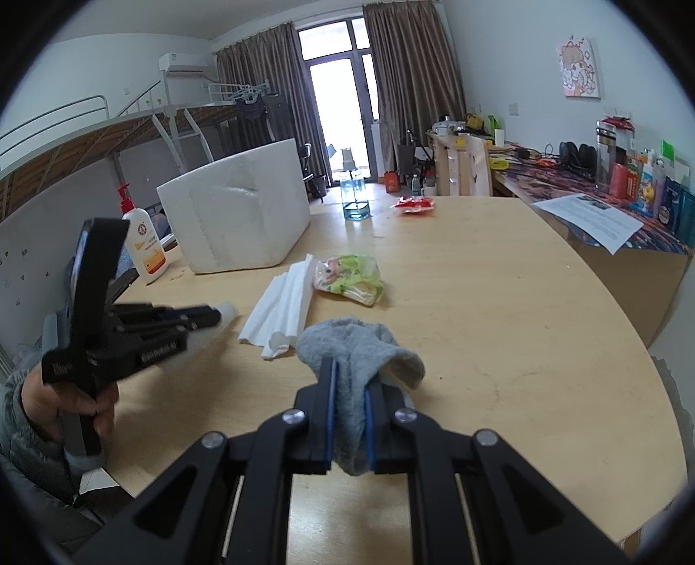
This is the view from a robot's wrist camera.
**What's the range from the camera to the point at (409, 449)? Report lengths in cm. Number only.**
6.6

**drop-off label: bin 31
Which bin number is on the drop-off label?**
Bin 31

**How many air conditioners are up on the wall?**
There is one air conditioner on the wall.

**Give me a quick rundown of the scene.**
A gripper is holding a grey cloth item over a light wooden table in a dorm-like room, and a hand at the left holds another black gripper. The table also has a big white block, a pump bottle, some white folded material and a few small packets. Behind it are a raised bunk, brown curtains by a glass door and a cluttered desk along the right wall.

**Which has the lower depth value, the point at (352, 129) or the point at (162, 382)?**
point at (162, 382)

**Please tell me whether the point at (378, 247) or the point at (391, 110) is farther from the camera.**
point at (391, 110)

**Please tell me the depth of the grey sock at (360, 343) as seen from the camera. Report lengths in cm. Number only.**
11.6

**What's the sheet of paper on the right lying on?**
It's lying on the cluttered desk along the right wall, hanging a bit over the edge.

